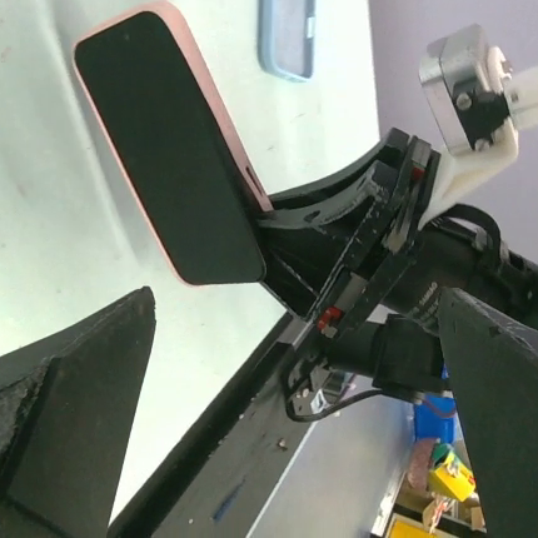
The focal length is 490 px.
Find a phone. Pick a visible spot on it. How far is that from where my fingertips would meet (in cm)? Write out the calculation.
Where the fingertips would meet: at (294, 299), depth: about 14.9 cm
Phone: at (142, 68), depth: about 23.4 cm
Ahead = object depth - fingertip depth = 23.4 - 14.9 = 8.5 cm
Right of the fingertips: about -7.5 cm
Down from the fingertips: about -10.1 cm
Straight-line distance = sqrt(ahead^2 + right^2 + down^2) = sqrt(8.5^2 + (-7.5)^2 + (-10.1)^2) = 15.2 cm
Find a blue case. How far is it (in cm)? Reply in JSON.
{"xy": [287, 24], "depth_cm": 43.4}
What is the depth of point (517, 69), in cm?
62.5
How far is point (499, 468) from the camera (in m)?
0.103
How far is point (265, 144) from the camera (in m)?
0.434
